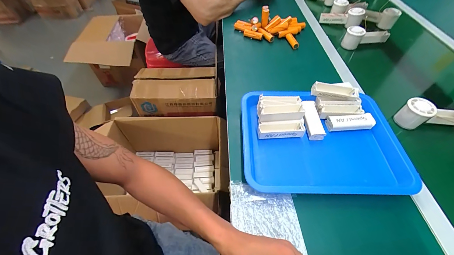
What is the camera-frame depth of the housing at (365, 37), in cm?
69.0
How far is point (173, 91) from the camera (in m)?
0.918
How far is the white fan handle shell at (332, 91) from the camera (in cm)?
48.3
